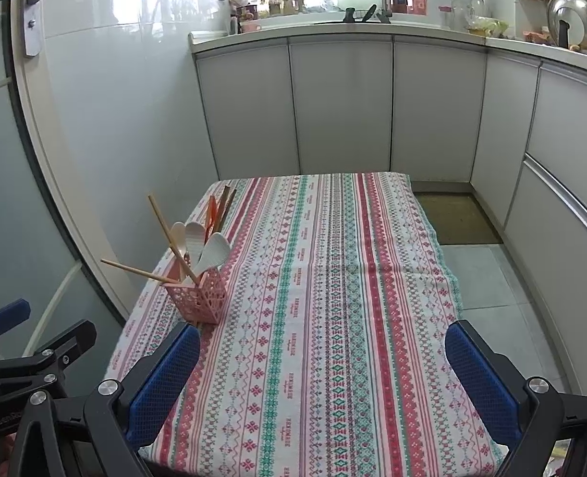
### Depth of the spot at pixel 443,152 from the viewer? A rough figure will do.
116 centimetres.

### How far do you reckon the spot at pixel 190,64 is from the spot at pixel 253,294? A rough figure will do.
103 centimetres.

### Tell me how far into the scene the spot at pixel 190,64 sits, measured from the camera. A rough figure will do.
103 centimetres.

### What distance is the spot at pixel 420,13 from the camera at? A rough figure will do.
120 centimetres.

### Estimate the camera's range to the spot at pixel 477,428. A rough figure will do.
28 centimetres.

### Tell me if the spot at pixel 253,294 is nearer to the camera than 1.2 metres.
Yes.

